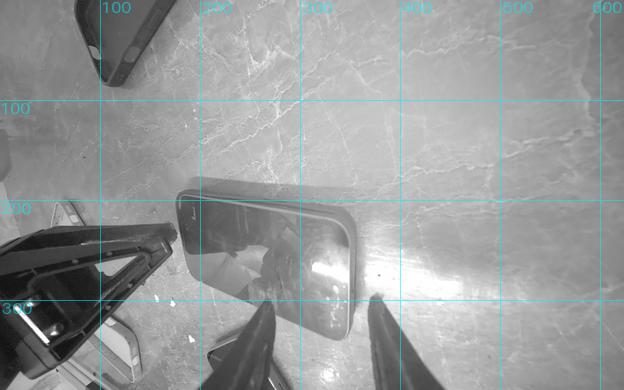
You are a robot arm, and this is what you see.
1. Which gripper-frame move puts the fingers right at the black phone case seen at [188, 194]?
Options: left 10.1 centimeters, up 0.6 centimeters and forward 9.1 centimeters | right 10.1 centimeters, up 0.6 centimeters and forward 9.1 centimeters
left 10.1 centimeters, up 0.6 centimeters and forward 9.1 centimeters
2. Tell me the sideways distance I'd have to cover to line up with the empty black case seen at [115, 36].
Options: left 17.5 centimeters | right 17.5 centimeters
left 17.5 centimeters
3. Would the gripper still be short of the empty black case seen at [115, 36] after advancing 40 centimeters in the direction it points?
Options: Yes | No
No
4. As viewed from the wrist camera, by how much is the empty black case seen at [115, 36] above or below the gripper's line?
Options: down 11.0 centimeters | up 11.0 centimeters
up 11.0 centimeters
